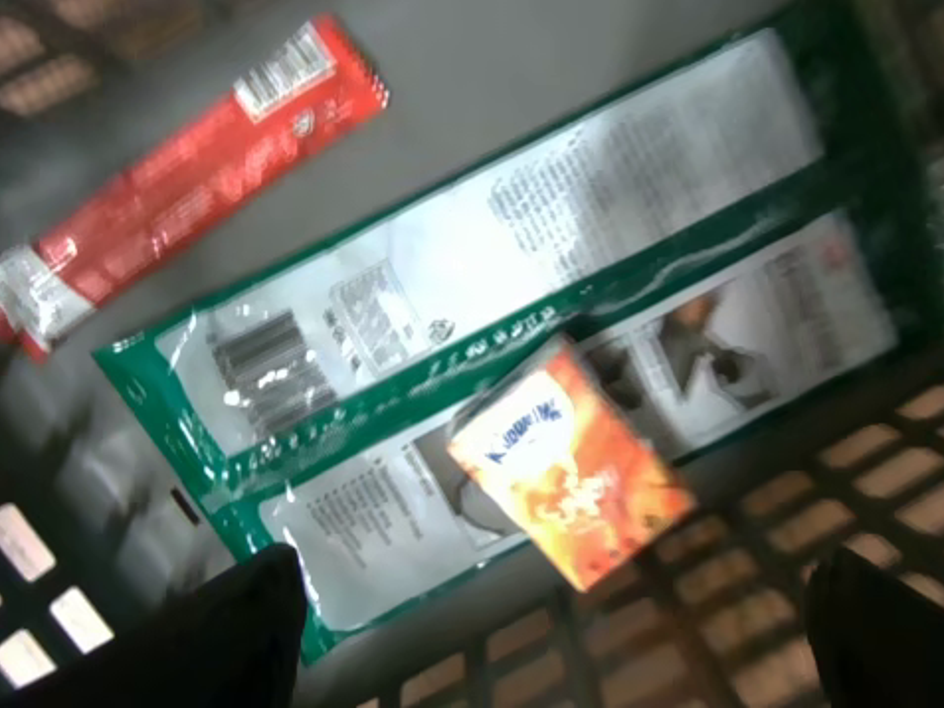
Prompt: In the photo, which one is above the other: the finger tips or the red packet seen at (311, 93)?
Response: The red packet seen at (311, 93) appears above the finger tips in the photo.

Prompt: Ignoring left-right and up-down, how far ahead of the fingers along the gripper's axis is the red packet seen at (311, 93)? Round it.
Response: Approximately 16 cm.

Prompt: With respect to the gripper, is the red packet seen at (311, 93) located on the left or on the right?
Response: Going by the photo, left.

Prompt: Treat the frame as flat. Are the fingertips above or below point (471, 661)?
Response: In the frame, the fingertips are above point (471, 661).

